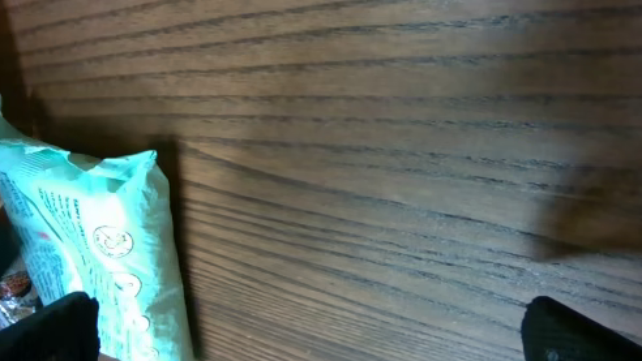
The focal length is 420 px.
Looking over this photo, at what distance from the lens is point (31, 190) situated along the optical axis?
14.0cm

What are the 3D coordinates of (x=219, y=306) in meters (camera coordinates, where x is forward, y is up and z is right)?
(0.177, -0.052, -0.042)

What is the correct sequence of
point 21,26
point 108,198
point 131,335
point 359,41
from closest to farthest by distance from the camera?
1. point 359,41
2. point 108,198
3. point 21,26
4. point 131,335

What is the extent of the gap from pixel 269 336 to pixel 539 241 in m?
0.11

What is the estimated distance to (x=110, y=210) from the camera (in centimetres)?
13.1

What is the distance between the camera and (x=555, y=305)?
0.09m

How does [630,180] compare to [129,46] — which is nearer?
[630,180]

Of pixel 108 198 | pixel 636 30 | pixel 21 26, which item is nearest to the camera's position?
pixel 636 30

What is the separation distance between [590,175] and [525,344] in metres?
0.04

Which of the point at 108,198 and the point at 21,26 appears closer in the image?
the point at 108,198

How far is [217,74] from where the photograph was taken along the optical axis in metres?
0.12

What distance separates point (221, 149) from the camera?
13.5 cm

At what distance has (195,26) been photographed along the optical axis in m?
0.12

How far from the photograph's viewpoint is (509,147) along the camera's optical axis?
97 millimetres

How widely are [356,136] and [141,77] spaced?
75 millimetres

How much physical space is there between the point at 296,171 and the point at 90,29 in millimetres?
83

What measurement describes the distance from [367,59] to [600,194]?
61 millimetres

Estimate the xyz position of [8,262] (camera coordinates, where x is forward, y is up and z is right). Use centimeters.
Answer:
(16.4, -3.2, -12.1)

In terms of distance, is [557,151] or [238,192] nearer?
[557,151]

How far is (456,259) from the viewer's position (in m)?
0.12

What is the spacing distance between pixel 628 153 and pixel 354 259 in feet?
0.25

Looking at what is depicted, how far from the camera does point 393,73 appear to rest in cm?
10.0

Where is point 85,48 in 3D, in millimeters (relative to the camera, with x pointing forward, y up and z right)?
(141, 45, -80)
